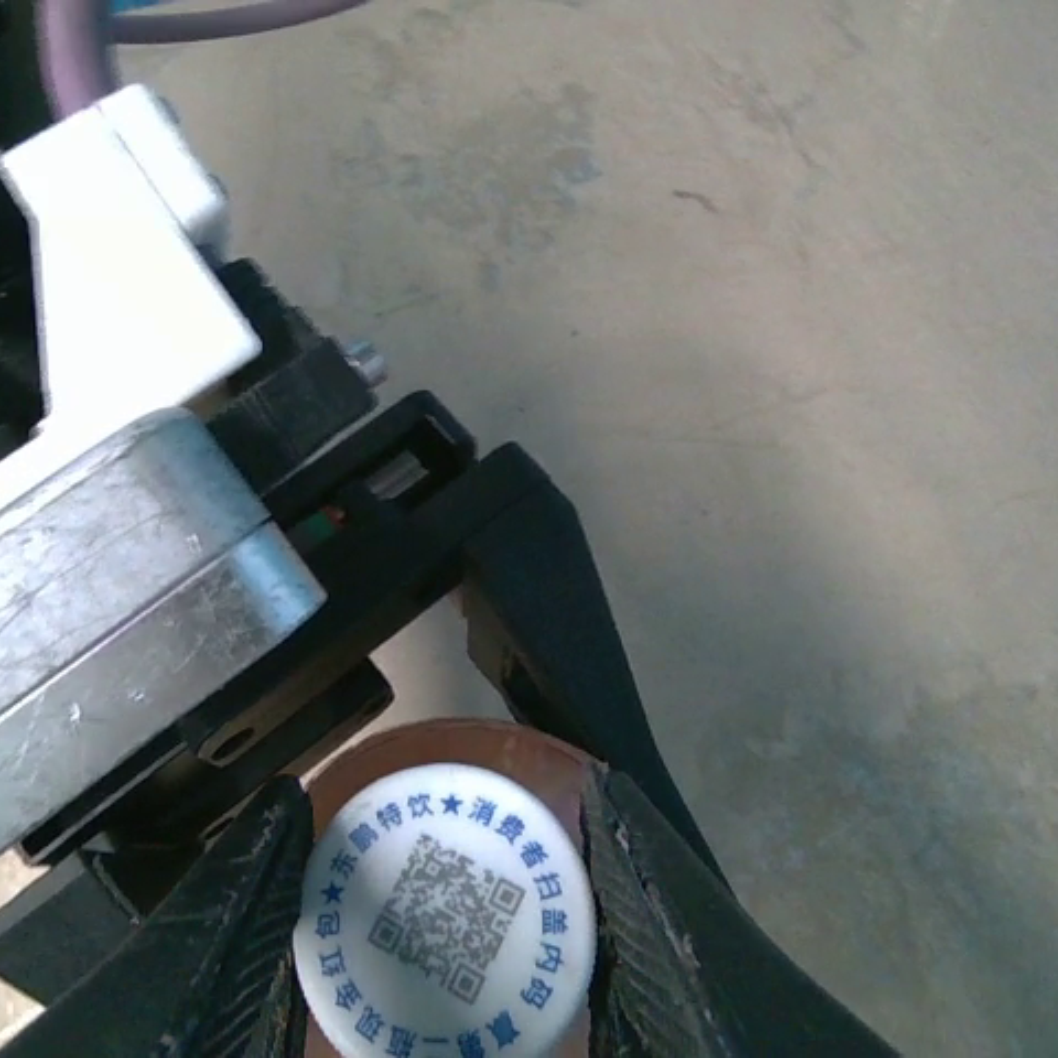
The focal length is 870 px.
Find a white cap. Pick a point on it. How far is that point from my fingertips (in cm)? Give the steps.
Where the fingertips would meet: pixel (450, 818), depth ≈ 9.6 cm
White cap: pixel (448, 931), depth ≈ 8.1 cm
Ahead = object depth - fingertip depth = 8.1 - 9.6 = -1.5 cm
Right of the fingertips ≈ 0.0 cm
Down from the fingertips ≈ 0.6 cm
Distance = √(ahead² + right² + down²) = √((-1.5)² + 0.0² + 0.6²) = 1.6 cm
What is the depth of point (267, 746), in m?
0.162
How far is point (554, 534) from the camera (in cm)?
13.6
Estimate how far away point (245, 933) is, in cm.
6.7
